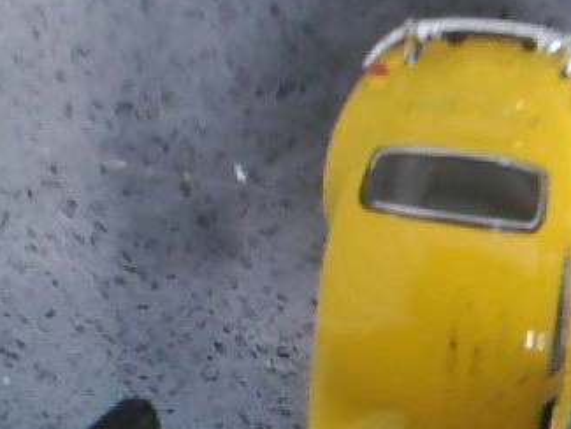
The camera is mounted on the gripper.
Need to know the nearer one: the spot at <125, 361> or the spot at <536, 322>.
The spot at <536, 322>.
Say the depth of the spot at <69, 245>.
~18.4 centimeters.
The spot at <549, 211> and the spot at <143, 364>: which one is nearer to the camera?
The spot at <549, 211>.
